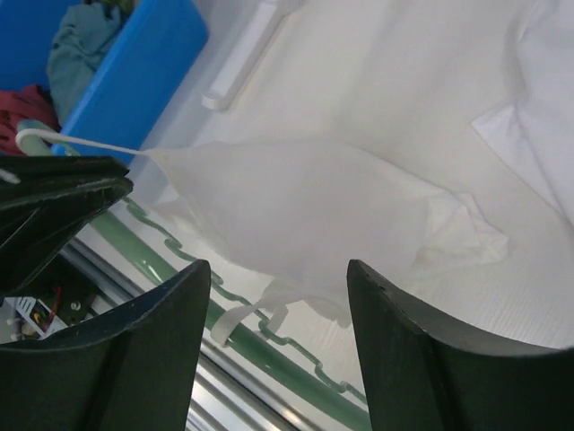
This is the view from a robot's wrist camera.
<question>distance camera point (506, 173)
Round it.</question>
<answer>around 34 centimetres</answer>
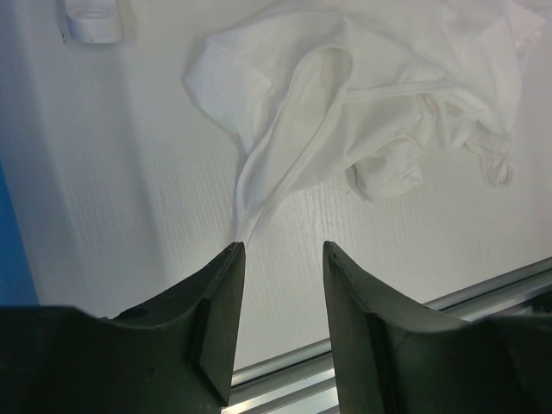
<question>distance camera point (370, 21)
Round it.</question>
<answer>around 27 centimetres</answer>
